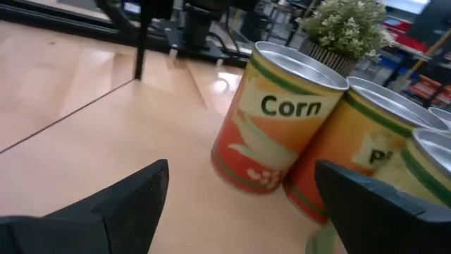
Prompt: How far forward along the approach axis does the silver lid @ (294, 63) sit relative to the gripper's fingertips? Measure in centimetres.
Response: 7.9 centimeters

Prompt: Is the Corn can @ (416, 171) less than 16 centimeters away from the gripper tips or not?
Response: yes

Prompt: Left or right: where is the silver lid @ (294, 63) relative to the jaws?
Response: right

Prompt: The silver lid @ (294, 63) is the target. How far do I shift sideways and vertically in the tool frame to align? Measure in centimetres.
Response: 4.2 centimeters right / 4.1 centimeters up

